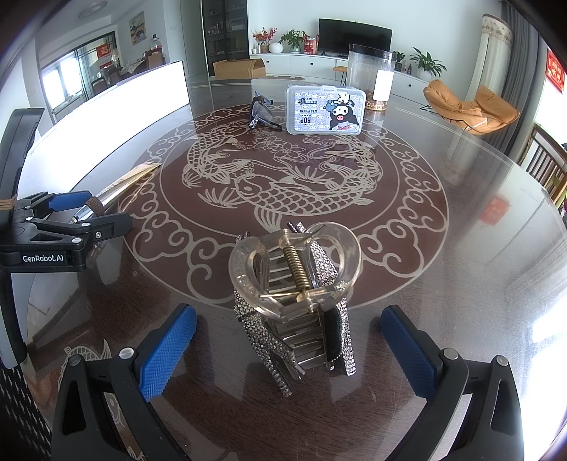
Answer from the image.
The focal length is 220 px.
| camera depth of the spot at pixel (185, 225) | 15.1 cm |
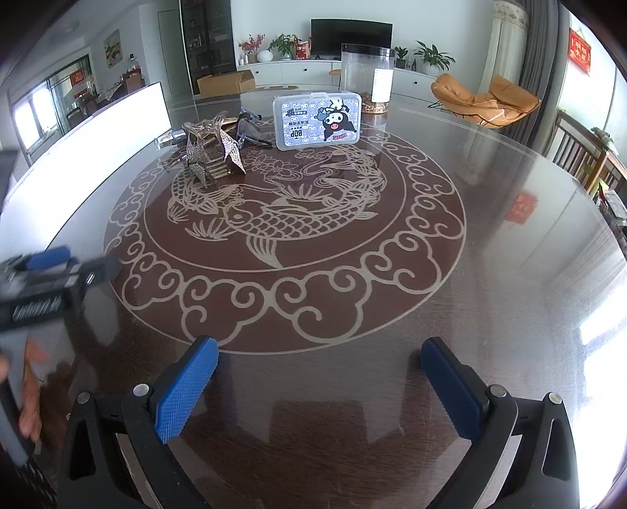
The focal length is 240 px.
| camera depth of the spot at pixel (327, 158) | 22.0 cm |
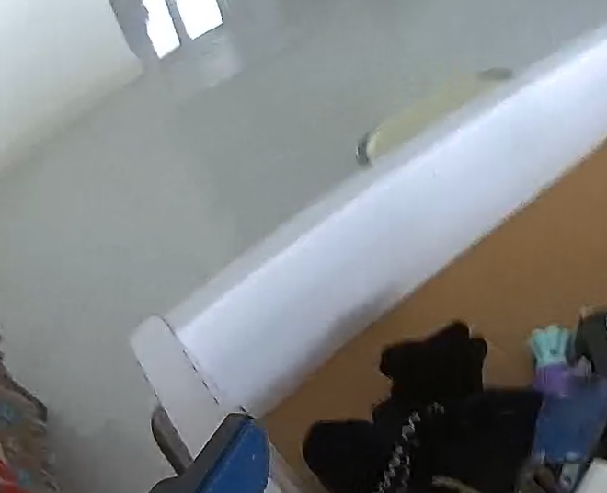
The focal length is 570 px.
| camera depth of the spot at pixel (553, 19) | 157.8 cm |
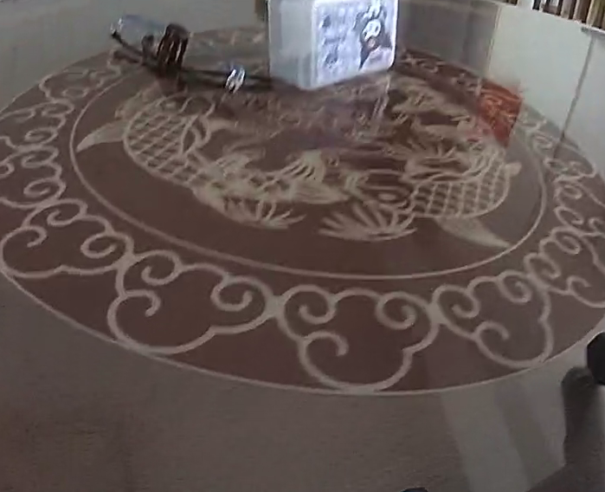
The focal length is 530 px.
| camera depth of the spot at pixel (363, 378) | 16.2 cm |
